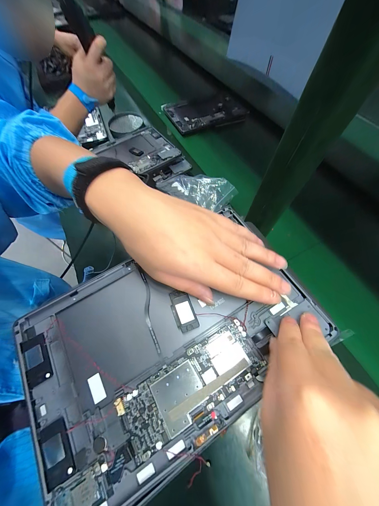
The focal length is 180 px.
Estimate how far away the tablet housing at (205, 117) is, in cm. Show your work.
Edges: (170, 121), (243, 106)
Real size ≈ 26.0 cm
Size in pixels = √((243 − 170)² + (121 − 106)²) = 75 px
Distance from the camera = focal length × real size ÷ size in pixels = 180 × 26.0 ÷ 75 = 62.4 cm
